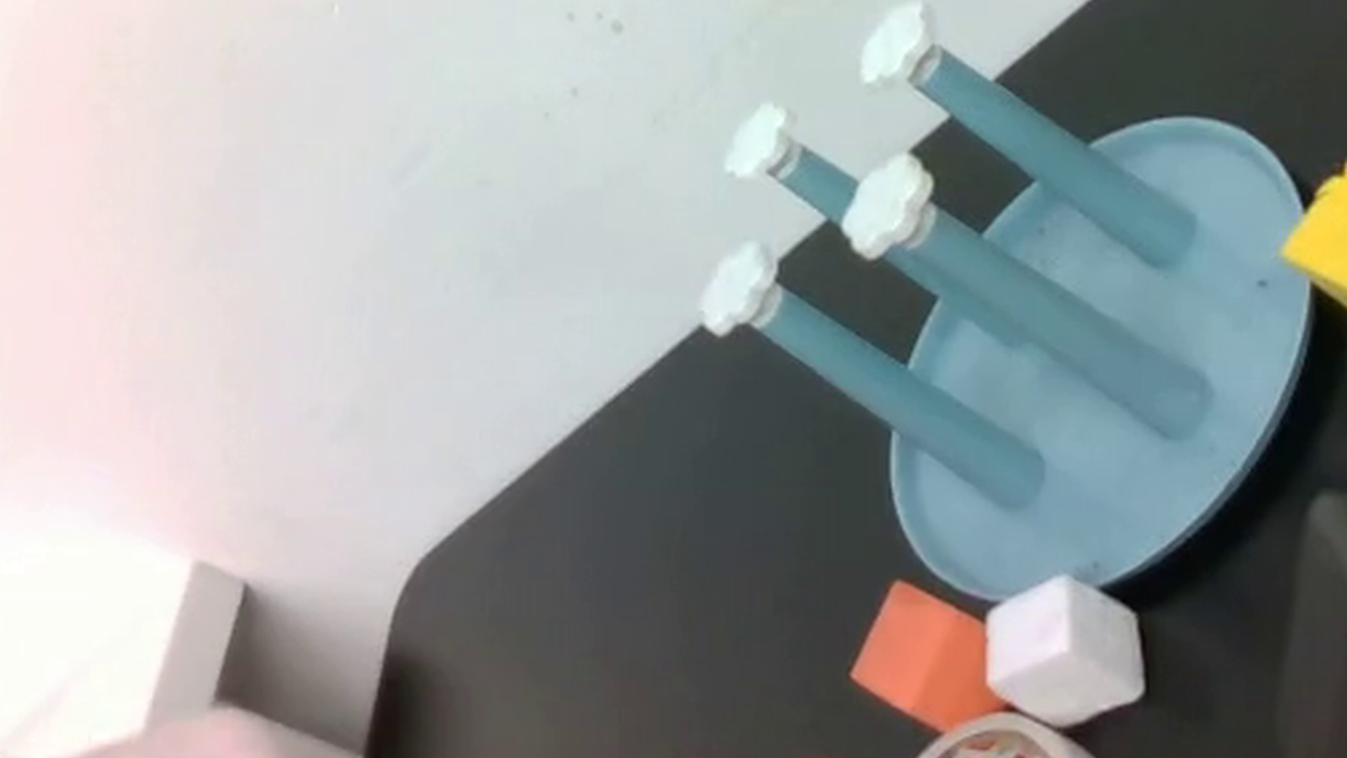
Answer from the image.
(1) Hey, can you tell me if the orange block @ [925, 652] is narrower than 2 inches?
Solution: yes
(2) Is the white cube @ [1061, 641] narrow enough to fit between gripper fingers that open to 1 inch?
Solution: no
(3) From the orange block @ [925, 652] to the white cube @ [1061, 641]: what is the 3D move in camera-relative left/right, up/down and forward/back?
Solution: right: 1.0 inches, then up: 0.6 inches, then back: 1.7 inches
